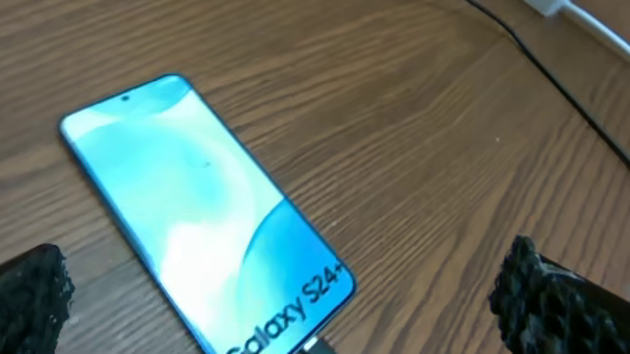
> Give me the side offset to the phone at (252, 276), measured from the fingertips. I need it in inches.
left 0.7
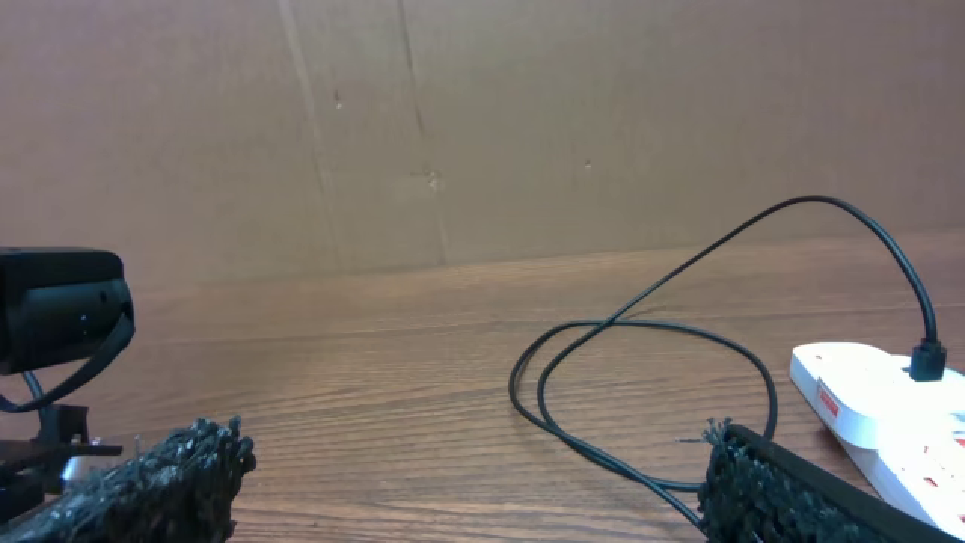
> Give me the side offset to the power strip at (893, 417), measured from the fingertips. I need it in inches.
right 8.6
